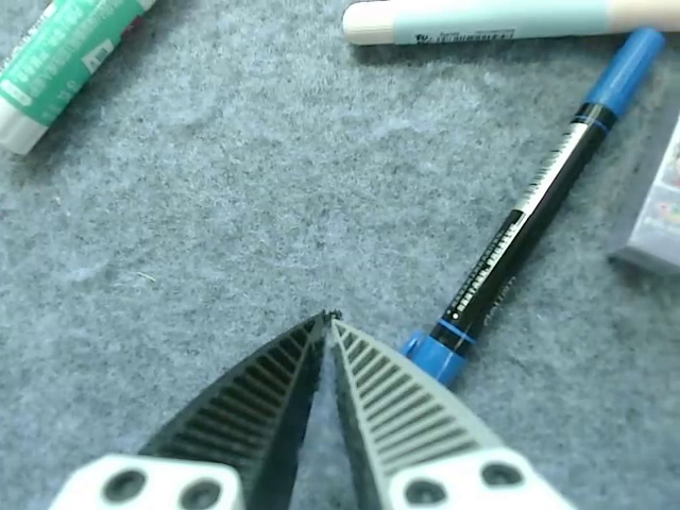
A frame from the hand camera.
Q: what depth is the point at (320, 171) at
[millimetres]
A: Approximately 142 millimetres
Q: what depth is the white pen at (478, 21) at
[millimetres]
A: Approximately 131 millimetres
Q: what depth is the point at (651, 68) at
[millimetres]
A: Approximately 133 millimetres
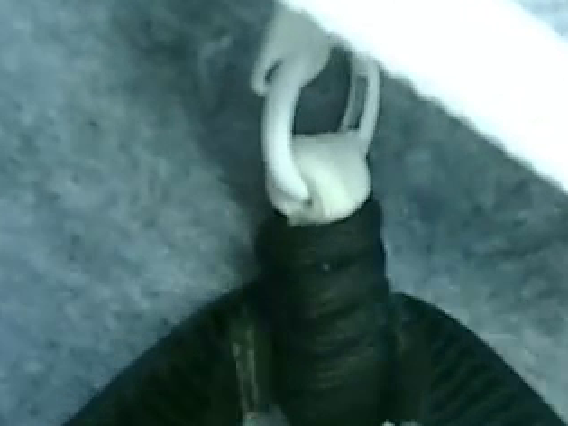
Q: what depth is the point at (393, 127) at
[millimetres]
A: Approximately 108 millimetres
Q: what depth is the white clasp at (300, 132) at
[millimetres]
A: Approximately 113 millimetres
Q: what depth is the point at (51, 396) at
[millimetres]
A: Approximately 129 millimetres
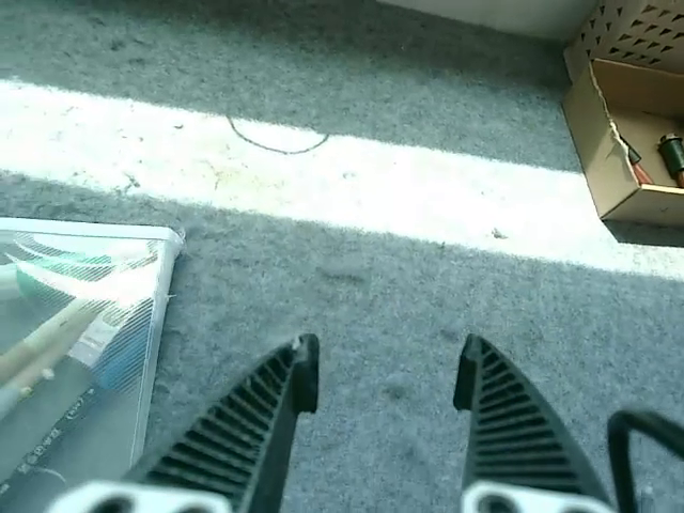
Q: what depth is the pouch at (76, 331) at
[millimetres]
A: Approximately 285 millimetres
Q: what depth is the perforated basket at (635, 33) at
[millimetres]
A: Approximately 468 millimetres
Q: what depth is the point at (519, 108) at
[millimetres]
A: Approximately 478 millimetres
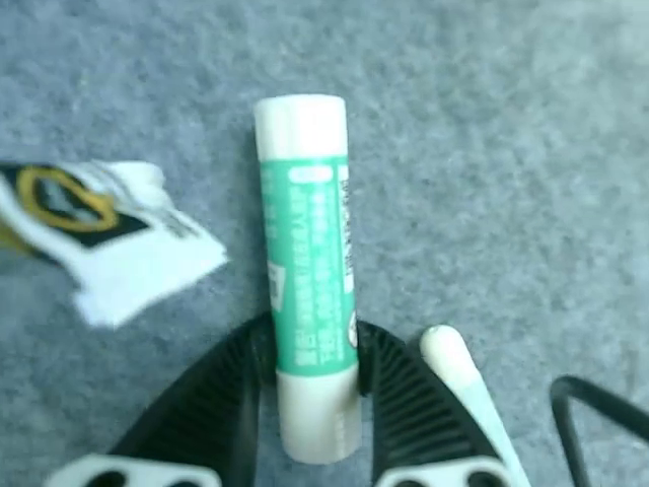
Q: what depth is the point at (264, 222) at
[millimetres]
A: Approximately 108 millimetres
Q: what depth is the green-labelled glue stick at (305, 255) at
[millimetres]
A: Approximately 100 millimetres
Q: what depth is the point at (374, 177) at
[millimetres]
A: Approximately 110 millimetres
